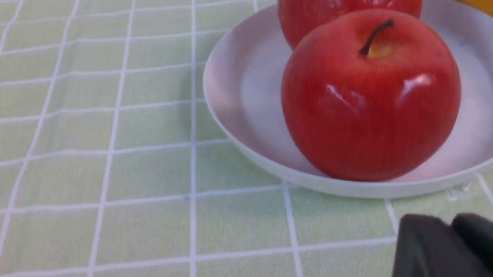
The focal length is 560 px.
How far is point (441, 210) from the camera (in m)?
0.262
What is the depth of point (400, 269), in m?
0.111
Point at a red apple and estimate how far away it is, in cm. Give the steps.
Pixel: (371, 81)
Opposite edges: (291, 135), (452, 54)
Apparent span = sqrt((452 - 291)**2 + (135 - 54)**2) = 180 px
Physical span ~ 7.8 cm
Depth = focal length * physical span / apparent span = 560 * 7.8 / 180 = 24.3 cm
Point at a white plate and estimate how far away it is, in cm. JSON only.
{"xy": [245, 65], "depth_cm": 35.6}
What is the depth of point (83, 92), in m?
0.363
